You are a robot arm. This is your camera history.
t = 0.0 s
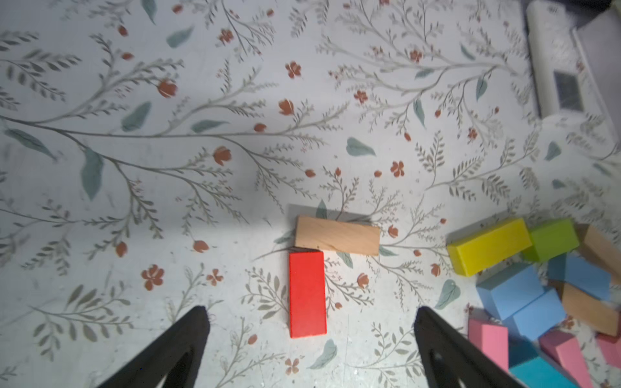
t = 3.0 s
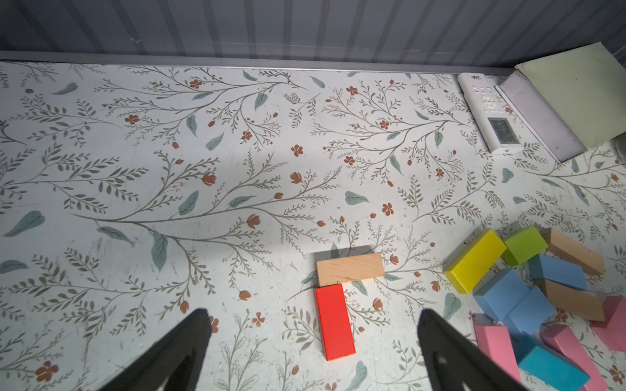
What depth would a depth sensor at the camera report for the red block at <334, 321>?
~8.5 in
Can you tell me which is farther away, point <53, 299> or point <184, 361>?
point <53, 299>
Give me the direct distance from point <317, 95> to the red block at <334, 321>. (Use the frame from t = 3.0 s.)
~11.5 in
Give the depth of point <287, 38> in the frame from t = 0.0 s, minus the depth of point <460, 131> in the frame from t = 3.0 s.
-5.5 in
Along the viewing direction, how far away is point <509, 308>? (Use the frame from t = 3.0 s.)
~10.0 in
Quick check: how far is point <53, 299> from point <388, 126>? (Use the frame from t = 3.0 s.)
~16.9 in
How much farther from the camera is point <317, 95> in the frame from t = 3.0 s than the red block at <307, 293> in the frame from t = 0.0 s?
6.7 in
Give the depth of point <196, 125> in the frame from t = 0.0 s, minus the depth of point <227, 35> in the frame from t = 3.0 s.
-6.0 in
